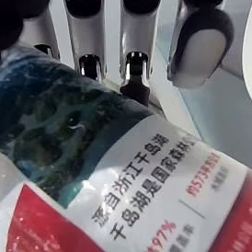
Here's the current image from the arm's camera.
straight-line distance pixel x=189, y=238 to pixel x=30, y=137 (cm) = 5.0
pixel x=184, y=212 / pixel x=131, y=212 distance (cm) = 1.2
point-to-point distance pixel x=125, y=119–pixel x=49, y=201 (cm) = 3.0
depth of pixel x=30, y=137 (cm) = 7.9
camera-to-pixel x=189, y=238 distance (cm) = 6.1
